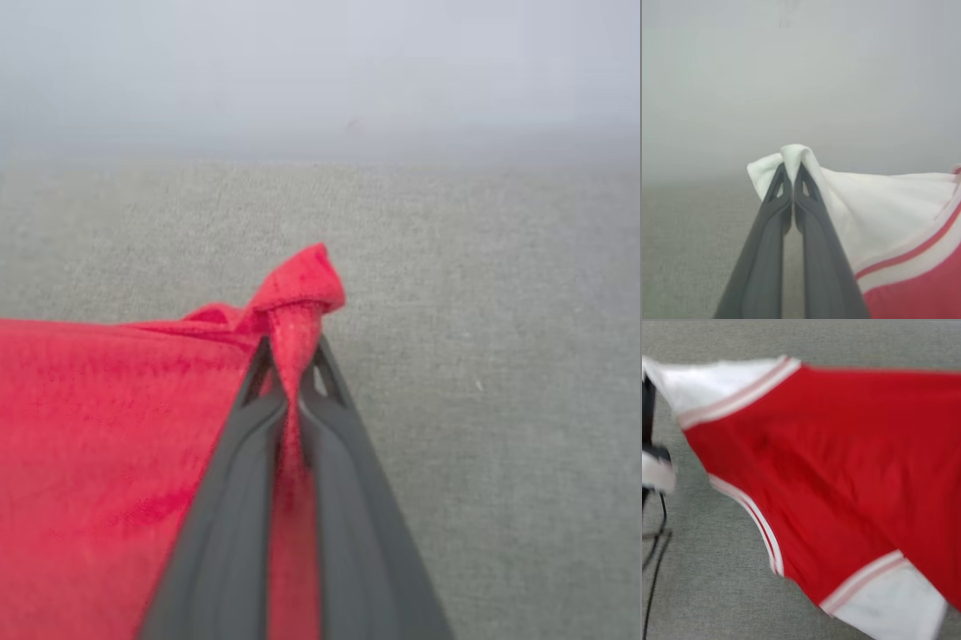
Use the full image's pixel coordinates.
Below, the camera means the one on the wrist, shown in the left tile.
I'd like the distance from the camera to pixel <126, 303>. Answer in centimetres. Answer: approximately 23.0 centimetres
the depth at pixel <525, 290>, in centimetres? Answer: approximately 22.4 centimetres
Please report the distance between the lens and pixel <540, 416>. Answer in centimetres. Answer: approximately 19.5 centimetres
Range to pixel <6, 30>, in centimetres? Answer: approximately 34.8 centimetres
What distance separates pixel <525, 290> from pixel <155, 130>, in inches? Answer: approximately 15.5 inches
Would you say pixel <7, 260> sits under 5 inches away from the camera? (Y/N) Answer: N
